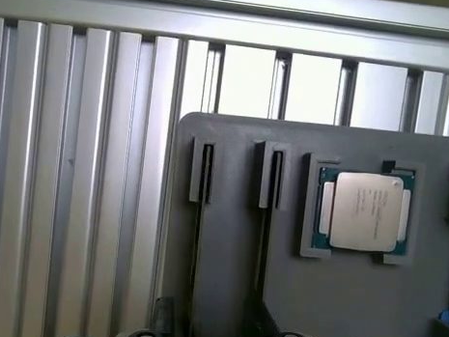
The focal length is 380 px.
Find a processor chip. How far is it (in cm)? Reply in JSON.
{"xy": [367, 206], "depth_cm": 20.6}
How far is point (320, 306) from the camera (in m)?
0.222
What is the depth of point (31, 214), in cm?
22.6
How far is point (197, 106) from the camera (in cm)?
22.4
